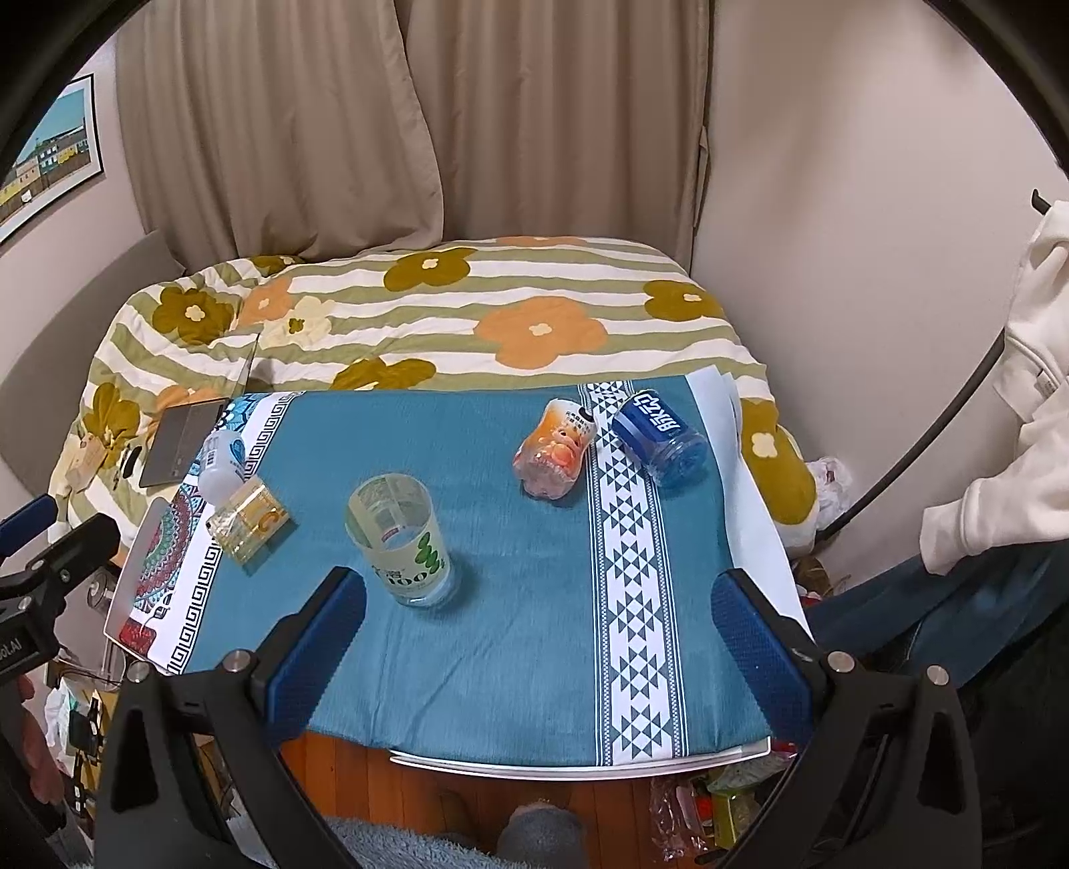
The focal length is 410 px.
Query: How far should the jaws open to grab the blue bottle @ (673, 454)? Round it.
Result: about 0.06 m
Query: ok so the blue bottle @ (673, 454) and the cup @ (391, 523), which one is further away from the camera in this shot
Result: the blue bottle
